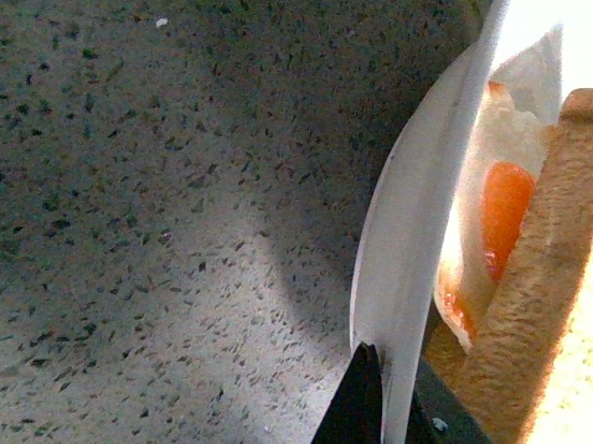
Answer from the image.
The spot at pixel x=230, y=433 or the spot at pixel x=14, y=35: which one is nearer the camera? the spot at pixel x=14, y=35
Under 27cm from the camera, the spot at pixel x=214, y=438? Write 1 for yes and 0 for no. 1
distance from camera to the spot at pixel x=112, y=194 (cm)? 9.2cm
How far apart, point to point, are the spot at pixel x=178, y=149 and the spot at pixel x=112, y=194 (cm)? 1.5cm
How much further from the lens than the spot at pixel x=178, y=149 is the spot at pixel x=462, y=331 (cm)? 2.5cm
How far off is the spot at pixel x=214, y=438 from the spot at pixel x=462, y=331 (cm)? 7.2cm
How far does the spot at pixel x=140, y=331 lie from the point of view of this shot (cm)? 10.5cm
